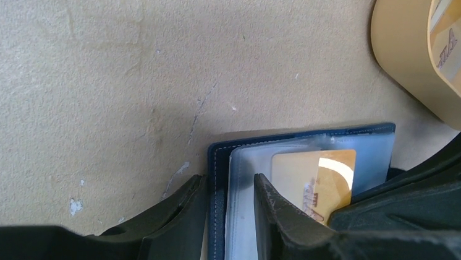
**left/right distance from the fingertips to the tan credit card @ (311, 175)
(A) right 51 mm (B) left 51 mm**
(A) right 51 mm

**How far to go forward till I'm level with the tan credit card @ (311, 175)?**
13 mm

